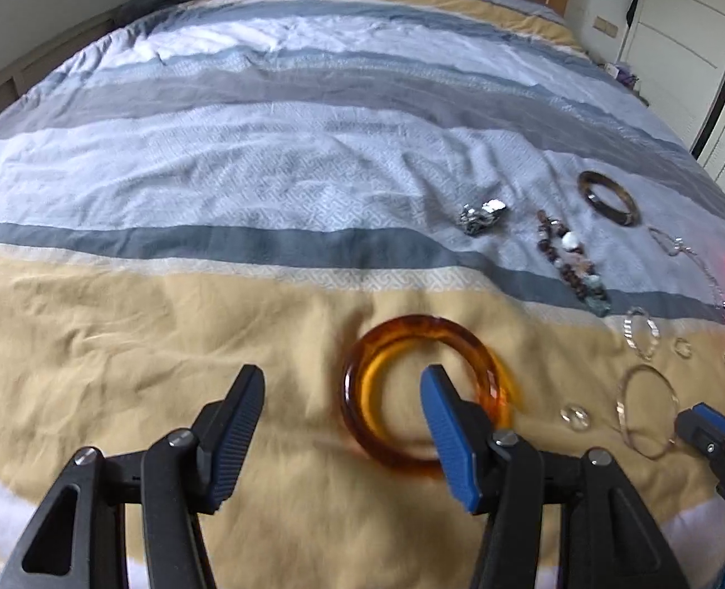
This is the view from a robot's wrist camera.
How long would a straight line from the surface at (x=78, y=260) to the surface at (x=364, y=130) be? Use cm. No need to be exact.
26
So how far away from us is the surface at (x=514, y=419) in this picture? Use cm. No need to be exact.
15
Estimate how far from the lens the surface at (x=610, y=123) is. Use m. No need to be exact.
0.42
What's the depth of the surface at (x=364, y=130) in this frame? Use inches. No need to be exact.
11
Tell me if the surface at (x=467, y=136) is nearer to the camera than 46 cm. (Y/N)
Y.
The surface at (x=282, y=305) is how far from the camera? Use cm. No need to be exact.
17
